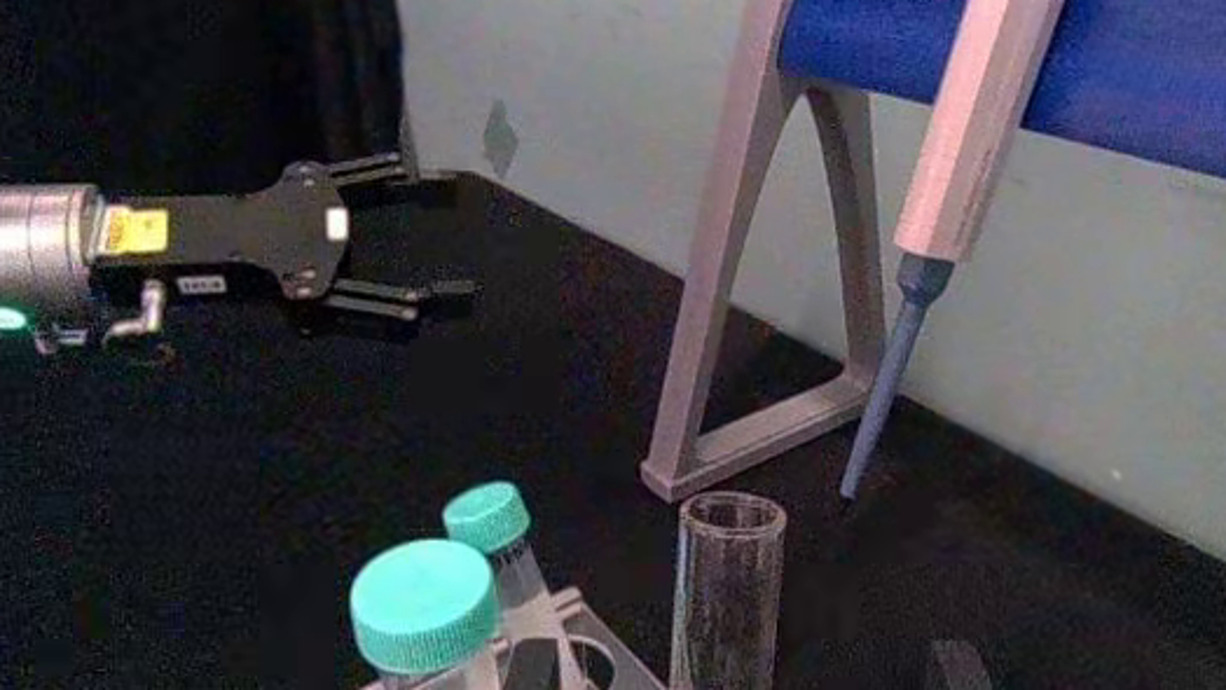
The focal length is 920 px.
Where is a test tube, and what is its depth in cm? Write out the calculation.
Pixel: (733, 534)
Edge pixels: (672, 674), (771, 680)
Apparent size = √((771 - 672)² + (680 - 674)²) = 99 px
Real size ≈ 1.7 cm
Depth = focal length × real size / apparent size = 920 × 1.7 / 99 = 15.8 cm
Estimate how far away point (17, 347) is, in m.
0.604
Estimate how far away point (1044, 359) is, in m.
0.475
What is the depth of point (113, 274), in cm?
37.2
